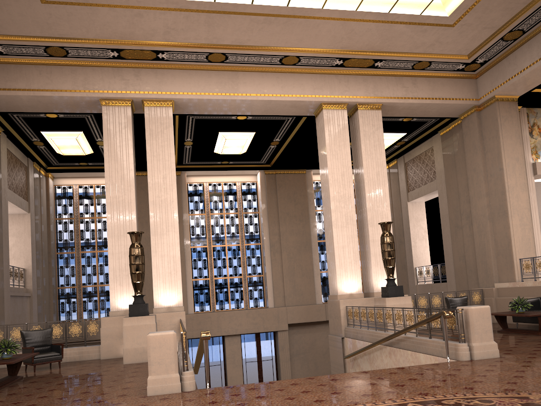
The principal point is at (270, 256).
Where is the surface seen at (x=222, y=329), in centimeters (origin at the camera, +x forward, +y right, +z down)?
(1797, -185, 282)

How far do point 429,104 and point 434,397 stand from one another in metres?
10.6

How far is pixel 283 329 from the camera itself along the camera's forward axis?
18454mm

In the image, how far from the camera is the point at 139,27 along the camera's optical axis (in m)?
10.3

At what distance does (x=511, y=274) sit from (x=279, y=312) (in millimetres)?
8640

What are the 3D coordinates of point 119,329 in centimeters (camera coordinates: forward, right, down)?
(1091, -355, 170)

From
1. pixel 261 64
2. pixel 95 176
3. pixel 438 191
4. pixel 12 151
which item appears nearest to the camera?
pixel 261 64

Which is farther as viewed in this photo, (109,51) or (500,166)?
(500,166)

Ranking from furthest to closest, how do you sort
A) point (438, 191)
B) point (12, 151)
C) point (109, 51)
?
point (438, 191) → point (12, 151) → point (109, 51)

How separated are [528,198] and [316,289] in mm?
8753

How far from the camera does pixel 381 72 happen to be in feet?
42.8

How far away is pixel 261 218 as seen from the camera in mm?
19416

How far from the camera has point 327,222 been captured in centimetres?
1290

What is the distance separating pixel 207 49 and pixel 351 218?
562cm

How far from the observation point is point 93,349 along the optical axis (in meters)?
10.9

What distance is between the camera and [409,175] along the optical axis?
18.2m

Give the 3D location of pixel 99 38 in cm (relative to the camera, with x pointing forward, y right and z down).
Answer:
(1066, -391, -498)

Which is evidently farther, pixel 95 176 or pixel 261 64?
pixel 95 176

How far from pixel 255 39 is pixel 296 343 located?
12.0m

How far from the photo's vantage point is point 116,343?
1087 centimetres

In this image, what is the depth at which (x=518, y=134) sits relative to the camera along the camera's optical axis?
519 inches

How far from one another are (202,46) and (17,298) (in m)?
9.17
